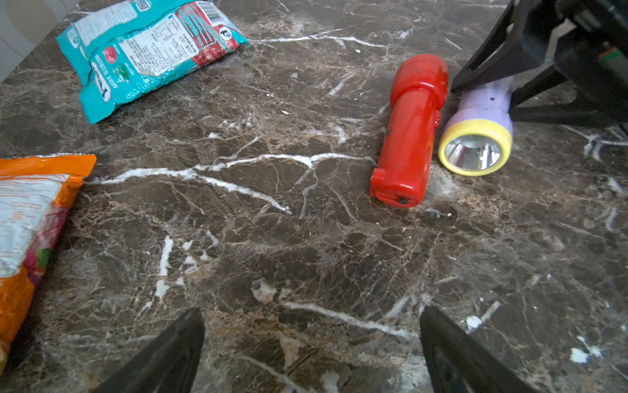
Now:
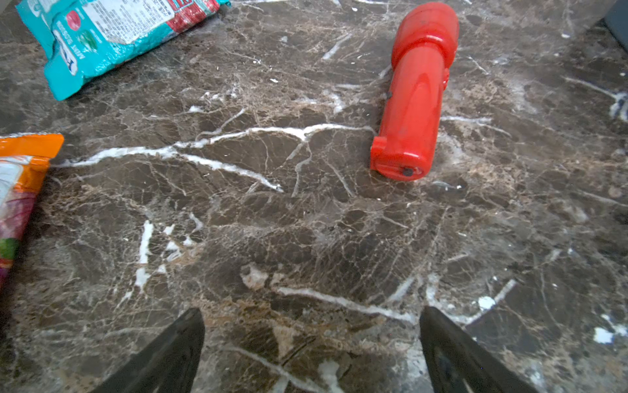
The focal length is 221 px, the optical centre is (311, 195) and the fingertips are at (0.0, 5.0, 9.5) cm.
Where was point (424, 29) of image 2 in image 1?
[418, 76]
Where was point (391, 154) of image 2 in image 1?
[388, 184]
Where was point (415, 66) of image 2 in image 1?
[410, 108]
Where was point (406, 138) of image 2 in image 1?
[402, 171]
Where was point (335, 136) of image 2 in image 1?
[338, 164]
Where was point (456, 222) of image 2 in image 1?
[447, 247]
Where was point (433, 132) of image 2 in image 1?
[426, 166]
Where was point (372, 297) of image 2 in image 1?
[371, 313]
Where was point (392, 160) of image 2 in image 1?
[390, 190]
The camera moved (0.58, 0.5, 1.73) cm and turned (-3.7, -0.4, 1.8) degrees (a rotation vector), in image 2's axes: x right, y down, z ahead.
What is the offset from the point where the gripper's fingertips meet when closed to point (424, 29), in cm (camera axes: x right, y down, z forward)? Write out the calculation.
In image 1: (418, 76)
Lens distortion: small, but non-square pixels can throw off triangulation
Estimated depth ≈ 15.5 cm
Right of the camera ≈ 8.0 cm
Down from the camera ≈ -11.0 cm
From the fingertips = (right, down, depth) - fingertips = (8.0, -11.0, 15.5) - (0.0, 5.0, 9.5) = (8.0, -16.0, 6.0) cm
Would closing now pinch that exact spot? no
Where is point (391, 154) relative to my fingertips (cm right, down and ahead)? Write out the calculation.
In image 1: (388, 184)
Lens distortion: small, but non-square pixels can throw off triangulation
Estimated depth ≈ 13.3 cm
Right of the camera ≈ 4.8 cm
Down from the camera ≈ -2.3 cm
From the fingertips = (right, down, depth) - fingertips = (4.8, -2.3, 13.3) - (0.0, 5.0, 9.5) = (4.8, -7.3, 3.8) cm
Would closing now pinch that exact spot? no
